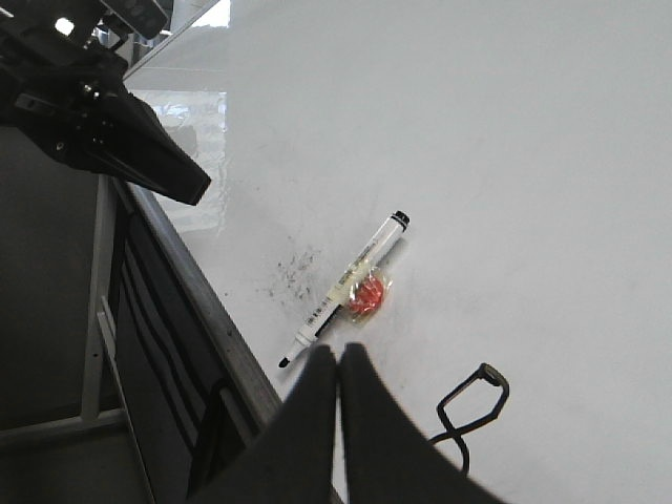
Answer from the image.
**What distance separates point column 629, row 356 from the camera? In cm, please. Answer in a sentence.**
In camera coordinates, point column 629, row 356 has a depth of 27.0 cm.

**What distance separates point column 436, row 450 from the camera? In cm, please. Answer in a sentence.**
In camera coordinates, point column 436, row 450 has a depth of 7.0 cm.

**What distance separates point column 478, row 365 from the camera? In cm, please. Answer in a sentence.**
In camera coordinates, point column 478, row 365 has a depth of 30.8 cm.

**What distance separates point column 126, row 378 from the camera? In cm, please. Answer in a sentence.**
In camera coordinates, point column 126, row 378 has a depth of 83.3 cm.

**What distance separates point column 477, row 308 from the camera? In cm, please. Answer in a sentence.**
In camera coordinates, point column 477, row 308 has a depth of 33.0 cm.

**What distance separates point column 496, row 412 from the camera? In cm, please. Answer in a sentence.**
In camera coordinates, point column 496, row 412 has a depth of 28.8 cm.

